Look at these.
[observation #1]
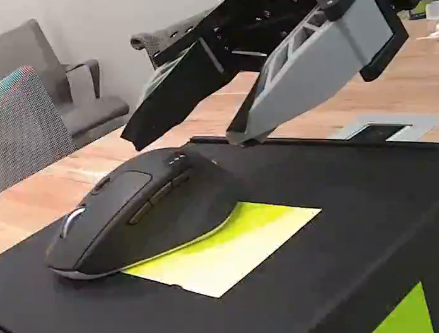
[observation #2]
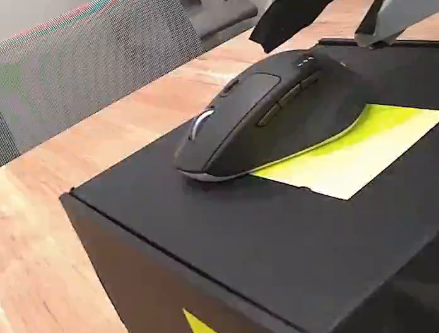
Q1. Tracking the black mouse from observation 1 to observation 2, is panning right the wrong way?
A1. no

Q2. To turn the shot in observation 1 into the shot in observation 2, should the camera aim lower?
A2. yes

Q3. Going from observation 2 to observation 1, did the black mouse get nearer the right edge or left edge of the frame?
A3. left edge

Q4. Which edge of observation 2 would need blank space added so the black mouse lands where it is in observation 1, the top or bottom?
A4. top

